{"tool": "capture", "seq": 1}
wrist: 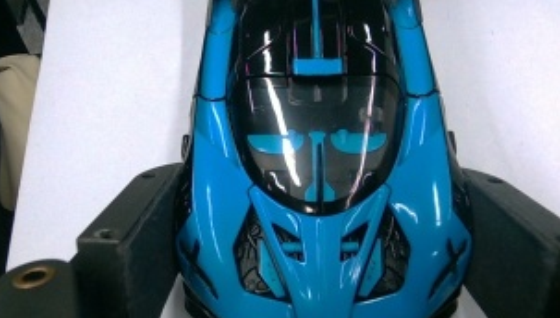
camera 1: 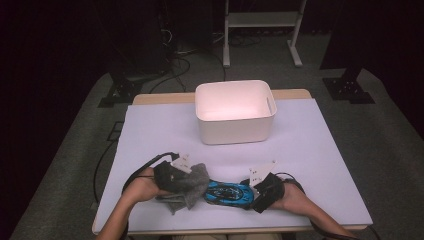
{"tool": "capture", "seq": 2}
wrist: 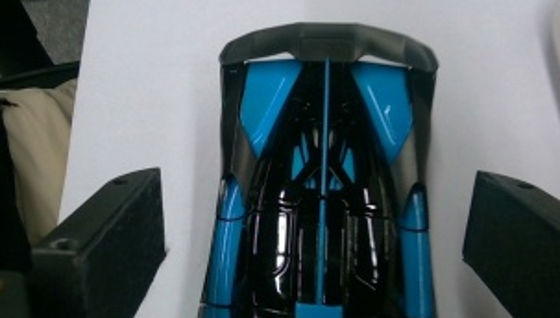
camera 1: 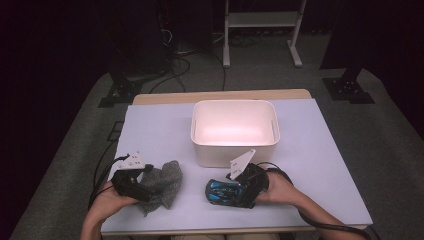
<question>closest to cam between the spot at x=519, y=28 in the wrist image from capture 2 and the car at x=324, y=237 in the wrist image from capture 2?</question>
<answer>The car at x=324, y=237 in the wrist image from capture 2.</answer>
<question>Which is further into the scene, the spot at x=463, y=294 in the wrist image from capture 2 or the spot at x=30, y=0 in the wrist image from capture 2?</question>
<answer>The spot at x=30, y=0 in the wrist image from capture 2.</answer>
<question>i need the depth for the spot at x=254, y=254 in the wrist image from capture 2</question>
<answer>Around 10.8 cm.</answer>
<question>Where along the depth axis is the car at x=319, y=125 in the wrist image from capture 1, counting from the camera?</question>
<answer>Around 7.6 cm.</answer>
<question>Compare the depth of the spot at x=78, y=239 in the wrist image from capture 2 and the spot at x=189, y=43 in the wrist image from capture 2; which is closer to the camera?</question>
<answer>The spot at x=78, y=239 in the wrist image from capture 2.</answer>
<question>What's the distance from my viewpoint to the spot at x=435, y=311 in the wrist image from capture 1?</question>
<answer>Around 7.4 cm.</answer>
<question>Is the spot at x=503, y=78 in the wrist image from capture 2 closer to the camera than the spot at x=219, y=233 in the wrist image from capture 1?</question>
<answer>No.</answer>
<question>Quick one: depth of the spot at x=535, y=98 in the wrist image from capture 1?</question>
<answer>Around 12.8 cm.</answer>
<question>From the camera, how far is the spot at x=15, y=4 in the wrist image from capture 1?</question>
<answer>Around 108.2 cm.</answer>
